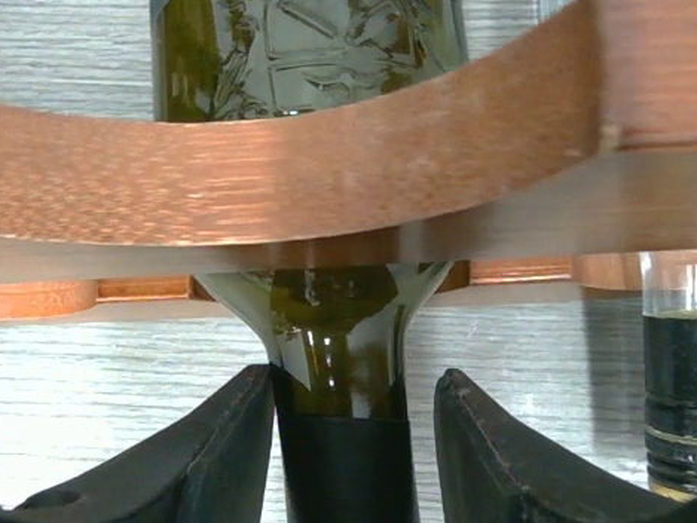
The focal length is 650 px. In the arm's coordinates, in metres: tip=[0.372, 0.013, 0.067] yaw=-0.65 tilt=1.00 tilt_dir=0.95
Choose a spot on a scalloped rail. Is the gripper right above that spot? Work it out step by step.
Scalloped rail: pixel (693, 118)
Where the gripper would land: (350, 383)
Offset right in the image ~ 0.033 m
Offset up in the image ~ 0.020 m
Image right, in the arm's axes = (cos(yaw), sin(yaw)) = (cos(-0.65), sin(-0.65)) = (0.796, -0.605)
Image up, in the arm's axes = (-sin(yaw), cos(yaw)) = (0.605, 0.796)
Move = offset right * image right + offset up * image up = 0.033 * (0.796, -0.605) + 0.020 * (0.605, 0.796) = (0.038, -0.004) m
Target = tip + move = (0.372, 0.013) + (0.038, -0.004) = (0.410, 0.009) m
Distance to move = sqrt(0.038**2 + (-0.004)**2) = 0.038 m
Lined up (within 0.02 m)? 0.038 >= 0.02, so no
